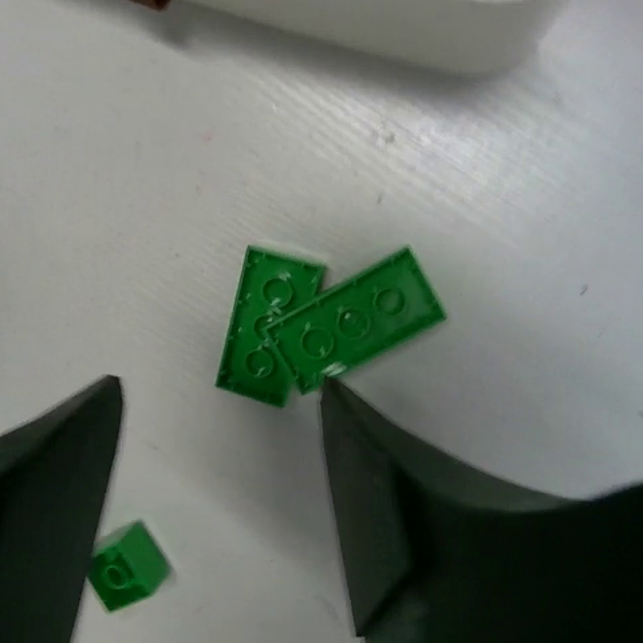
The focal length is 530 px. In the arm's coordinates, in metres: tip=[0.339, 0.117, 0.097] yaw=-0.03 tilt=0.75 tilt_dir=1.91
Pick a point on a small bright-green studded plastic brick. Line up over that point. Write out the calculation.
Small bright-green studded plastic brick: at (129, 569)
Spot straight below the gripper: (283, 339)
Offset right in the image ≈ -0.074 m
Offset up in the image ≈ -0.121 m
Image right, in the arm's axes = (cos(yaw), sin(yaw)) = (cos(-0.03), sin(-0.03)) = (1.000, -0.030)
Image up, in the arm's axes = (-sin(yaw), cos(yaw)) = (0.030, 1.000)
Move = offset right × image right + offset up × image up = -0.074 × (1.000, -0.030) + (-0.121) × (0.030, 1.000) = (-0.078, -0.119) m
Target = tip + move = (0.339, 0.117) + (-0.078, -0.119) = (0.261, -0.002) m
Length of the move = √((-0.078)² + (-0.119)²) = 0.142 m
Lined up already (within 0.02 m)? 0.142 ≥ 0.02, so no
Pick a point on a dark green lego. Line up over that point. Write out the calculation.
Dark green lego: at (277, 281)
Spot straight below the gripper: (283, 339)
Offset right in the image ≈ -0.005 m
Offset up in the image ≈ 0.023 m
Image right, in the arm's axes = (cos(yaw), sin(yaw)) = (cos(-0.03), sin(-0.03)) = (1.000, -0.030)
Image up, in the arm's axes = (-sin(yaw), cos(yaw)) = (0.030, 1.000)
Move = offset right × image right + offset up × image up = -0.005 × (1.000, -0.030) + 0.023 × (0.030, 1.000) = (-0.004, 0.023) m
Target = tip + move = (0.339, 0.117) + (-0.004, 0.023) = (0.335, 0.140) m
Length of the move = √((-0.004)² + 0.023²) = 0.023 m
Lined up already (within 0.02 m)? 0.023 ≥ 0.02, so no
